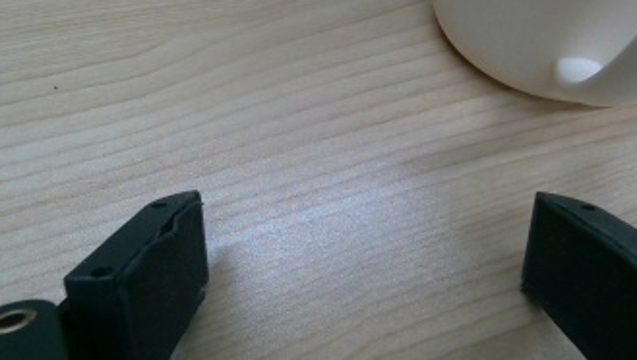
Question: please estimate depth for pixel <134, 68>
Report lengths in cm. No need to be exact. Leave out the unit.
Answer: 14

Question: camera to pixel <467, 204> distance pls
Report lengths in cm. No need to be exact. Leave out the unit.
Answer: 11

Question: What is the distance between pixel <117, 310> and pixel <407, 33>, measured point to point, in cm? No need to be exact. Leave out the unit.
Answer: 12

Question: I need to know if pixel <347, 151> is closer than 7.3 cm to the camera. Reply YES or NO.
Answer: NO

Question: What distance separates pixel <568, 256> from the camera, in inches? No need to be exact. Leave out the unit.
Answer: 3

